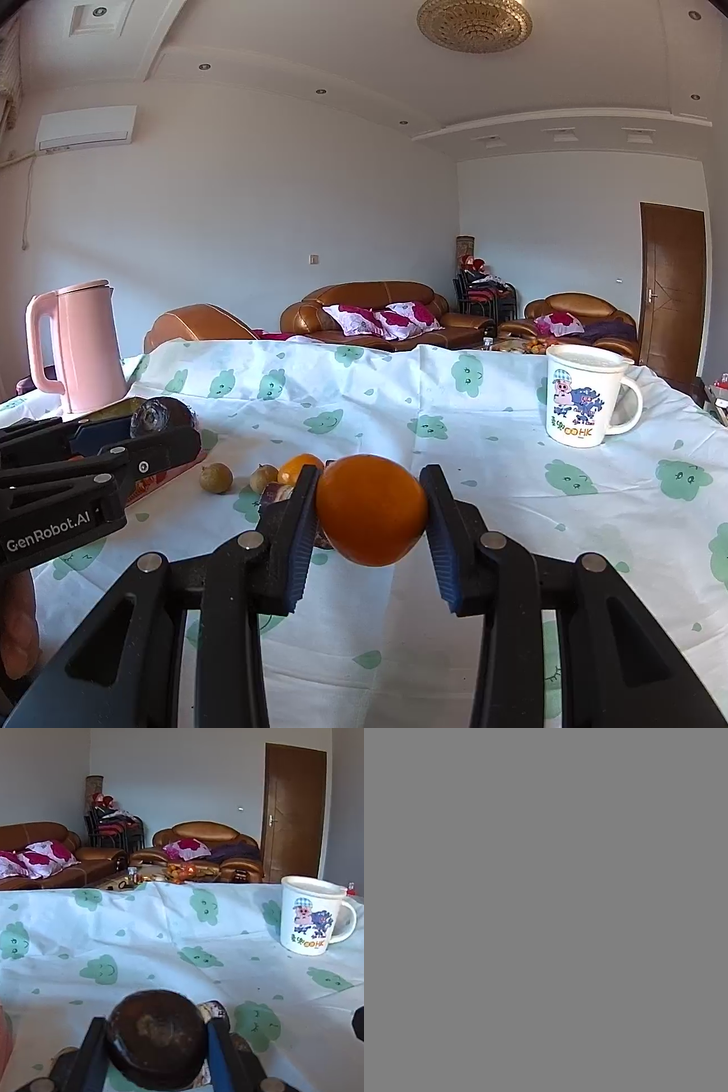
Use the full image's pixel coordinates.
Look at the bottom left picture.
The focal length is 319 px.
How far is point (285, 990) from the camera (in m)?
0.330
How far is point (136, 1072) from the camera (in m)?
0.101
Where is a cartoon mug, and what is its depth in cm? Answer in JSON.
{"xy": [313, 916], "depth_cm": 39.2}
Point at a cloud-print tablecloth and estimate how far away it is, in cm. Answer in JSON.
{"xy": [115, 955], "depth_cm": 39.4}
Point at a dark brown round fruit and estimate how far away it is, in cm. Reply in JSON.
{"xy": [157, 1041], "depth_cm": 10.5}
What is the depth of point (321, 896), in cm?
37.5
